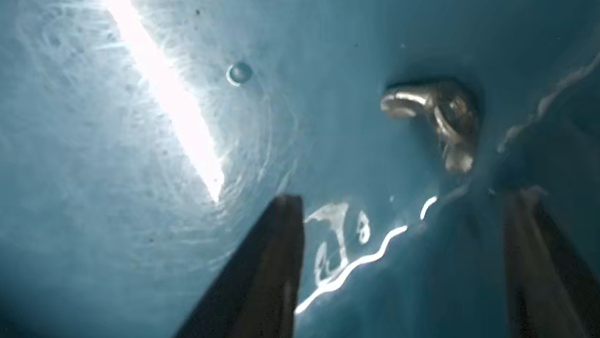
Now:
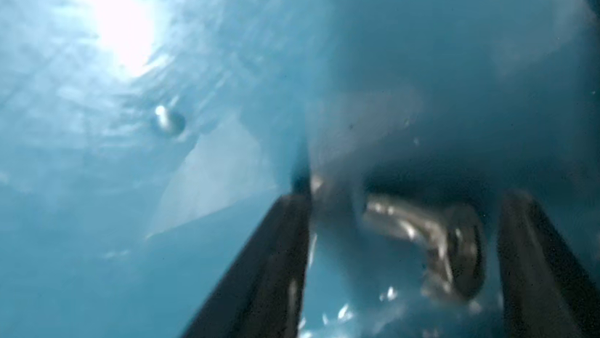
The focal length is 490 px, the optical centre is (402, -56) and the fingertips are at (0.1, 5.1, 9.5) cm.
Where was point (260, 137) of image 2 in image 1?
[298, 67]
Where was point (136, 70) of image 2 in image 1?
[212, 39]
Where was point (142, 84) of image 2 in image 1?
[217, 49]
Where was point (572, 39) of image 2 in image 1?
out of view
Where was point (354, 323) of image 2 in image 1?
[404, 209]
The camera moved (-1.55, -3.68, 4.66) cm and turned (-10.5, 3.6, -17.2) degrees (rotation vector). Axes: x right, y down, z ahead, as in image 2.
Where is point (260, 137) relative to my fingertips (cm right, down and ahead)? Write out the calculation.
In image 1: (298, 67)
Lens distortion: small
Without the rotation = (298, 67) rotated by (10.5, -3.6, 17.2) degrees = (250, -63)
Shift in y = -63 − 137 = -200 px
Pixels from centre = -63 − (-56) = -7 px
Depth = (focal length × move down − pixels from centre × move ahead) / shift = (490 × (-3.68) − (-7) × 4.66) / (-200) = (-1803.2 − (-32.62)) / (-200) = -1770.58 / (-200) = 8.9 cm
Right of the camera ≈ -2.6 cm
Down from the camera ≈ 3.2 cm
Offset = (right, down, depth) − fingertips = (-2.6, 3.2, 8.9) − (0.1, 5.1, 9.5) = (-2.7, -1.9, -0.6) cm
If I closed now, would that point be between the fingertips? no
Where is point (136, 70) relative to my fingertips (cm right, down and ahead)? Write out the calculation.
In image 1: (212, 39)
Lens distortion: small
Without the rotation = (212, 39) rotated by (10.5, -3.6, 17.2) degrees = (171, -115)
Shift in y = -115 − 70 = -185 px
Pixels from centre = -115 − (-56) = -59 px
Depth = (focal length × move down − pixels from centre × move ahead) / shift = (490 × (-3.68) − (-59) × 4.66) / (-185) = (-1803.2 − (-274.94)) / (-185) = -1528.26 / (-185) = 8.3 cm
Right of the camera = (x − centre x) × depth / focal length = (136 − 402) × 8.3 / 490 = -4.5 cm
Down from the camera = (y − centre y) × depth / focal length = (70 − (-56)) × 8.3 / 490 = 2.1 cm
Offset = (right, down, depth) − fingertips = (-4.5, 2.1, 8.3) − (0.1, 5.1, 9.5) = (-4.6, -3.0, -1.2) cm
If I closed now, would that point be between the fingertips? no
